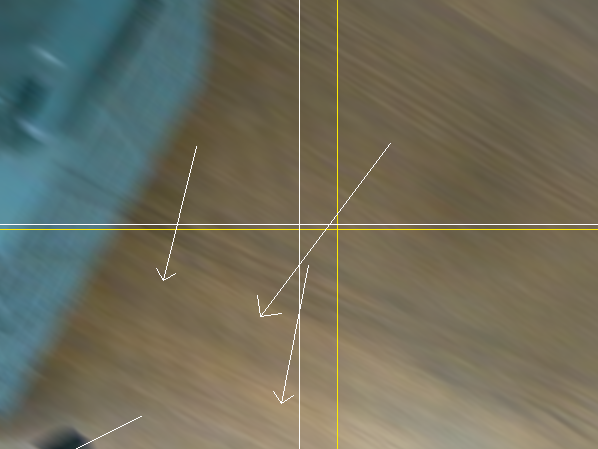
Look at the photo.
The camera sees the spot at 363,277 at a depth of 0.444 m.
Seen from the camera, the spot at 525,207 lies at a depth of 0.457 m.
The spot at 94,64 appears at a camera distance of 0.164 m.
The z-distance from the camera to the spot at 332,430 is 0.432 m.
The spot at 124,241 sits 0.438 m from the camera.
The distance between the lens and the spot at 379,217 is 0.450 m.
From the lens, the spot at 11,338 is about 0.290 m away.
